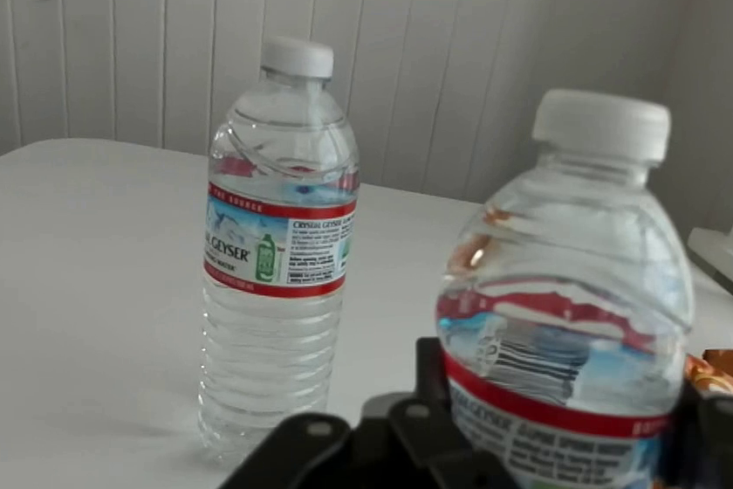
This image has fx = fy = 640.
**Question:** Which side of the bottle @ (282, 190) is the white cap @ (592, 123) on, right or left?
**Answer:** Right.

**Question:** If the two objects were slid sideways until they lined up along the camera's line of sight, which would be blocked from view, the bottle @ (282, 190) or the white cap @ (592, 123)?
**Answer:** The bottle.

**Question:** Suppose the image were accidentally flipped top-to-bottom. On which side of centre would the white cap @ (592, 123) then be, right or left?
**Answer:** Right.

